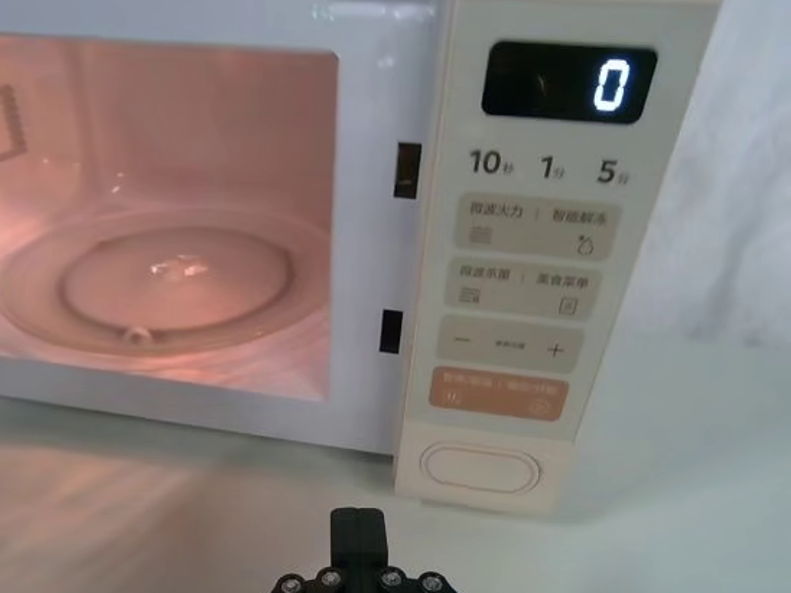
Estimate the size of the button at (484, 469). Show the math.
Real size ≈ 6.5 cm
Endpoints: (420, 462), (540, 476)
Apparent size = √((540 − 420)² + (476 − 462)²) = 121 px
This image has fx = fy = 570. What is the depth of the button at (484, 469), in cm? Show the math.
Distance from the camera = focal length × real size ÷ apparent size = 570 × 6.5 ÷ 121 = 30.6 cm
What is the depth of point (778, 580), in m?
0.305
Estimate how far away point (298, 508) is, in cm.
33.6
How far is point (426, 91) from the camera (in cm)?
22.1
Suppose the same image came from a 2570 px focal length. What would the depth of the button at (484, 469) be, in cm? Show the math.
Distance from the camera = focal length × real size ÷ apparent size = 2570 × 6.5 ÷ 121 = 138.1 cm
